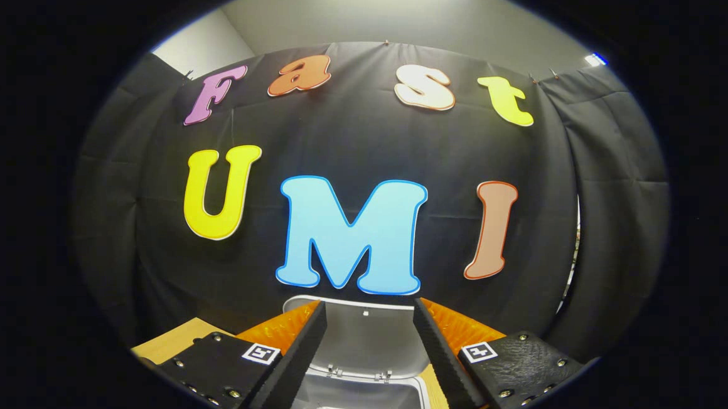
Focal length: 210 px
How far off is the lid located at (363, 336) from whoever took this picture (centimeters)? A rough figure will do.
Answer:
around 18 cm
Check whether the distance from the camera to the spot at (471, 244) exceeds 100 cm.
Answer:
no
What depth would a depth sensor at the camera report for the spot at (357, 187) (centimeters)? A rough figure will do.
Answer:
around 44 cm
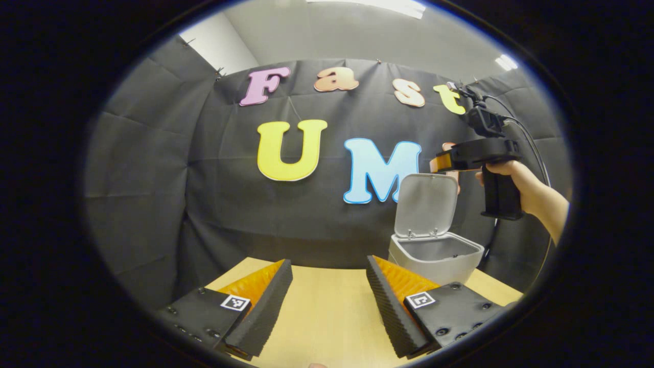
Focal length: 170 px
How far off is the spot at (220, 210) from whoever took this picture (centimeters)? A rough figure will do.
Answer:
around 70 cm
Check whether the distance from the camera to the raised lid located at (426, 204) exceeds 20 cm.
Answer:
yes
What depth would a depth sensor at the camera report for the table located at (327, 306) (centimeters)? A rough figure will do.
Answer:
around 39 cm
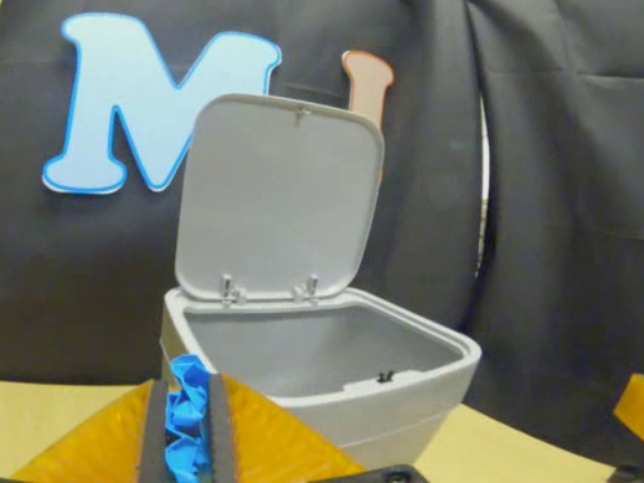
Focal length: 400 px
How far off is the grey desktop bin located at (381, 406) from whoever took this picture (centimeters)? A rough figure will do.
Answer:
around 23 cm
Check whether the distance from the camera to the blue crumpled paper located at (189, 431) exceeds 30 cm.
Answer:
no
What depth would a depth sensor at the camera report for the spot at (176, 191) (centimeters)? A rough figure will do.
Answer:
around 60 cm
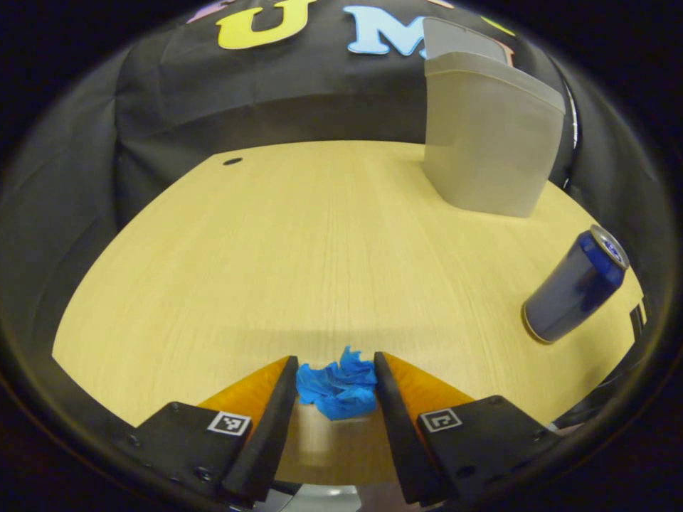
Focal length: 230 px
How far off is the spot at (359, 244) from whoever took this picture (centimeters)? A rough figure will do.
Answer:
around 25 cm
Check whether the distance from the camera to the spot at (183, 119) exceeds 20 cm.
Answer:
yes
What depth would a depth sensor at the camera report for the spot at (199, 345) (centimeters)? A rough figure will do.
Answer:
around 15 cm
